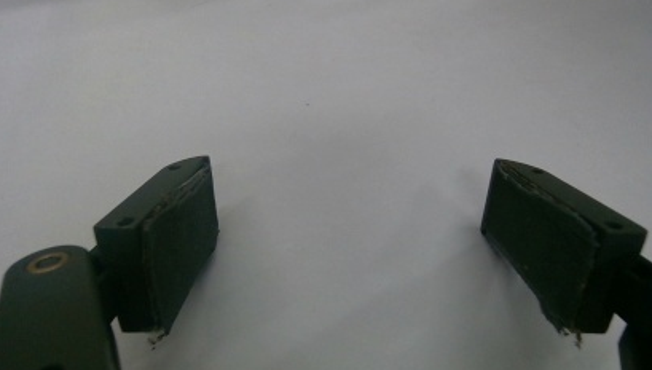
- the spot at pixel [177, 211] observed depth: 0.07 metres
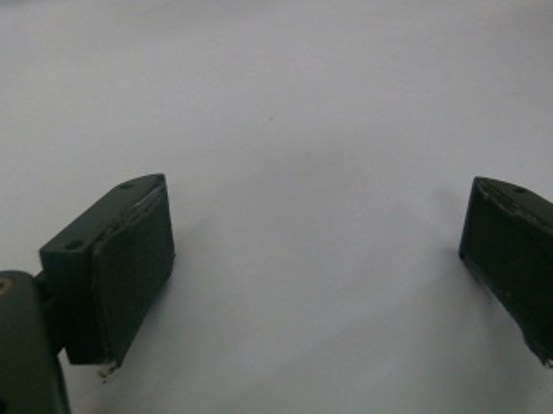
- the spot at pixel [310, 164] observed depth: 0.12 metres
